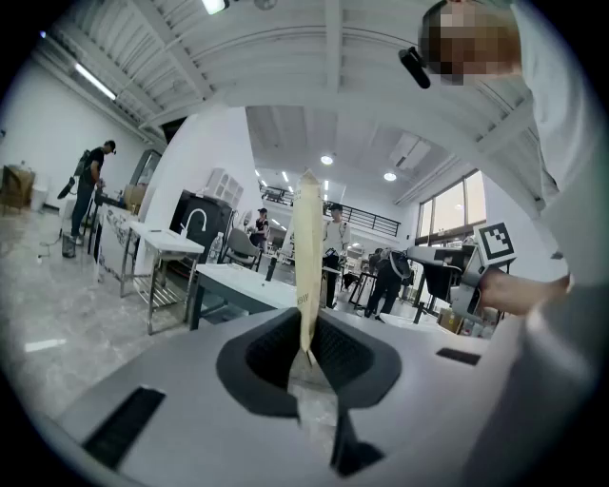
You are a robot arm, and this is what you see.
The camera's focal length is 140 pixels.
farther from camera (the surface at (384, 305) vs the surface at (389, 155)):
the surface at (389, 155)
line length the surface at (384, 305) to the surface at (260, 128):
7.7 meters
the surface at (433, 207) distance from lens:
4.7 meters
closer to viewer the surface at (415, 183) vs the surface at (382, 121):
the surface at (382, 121)
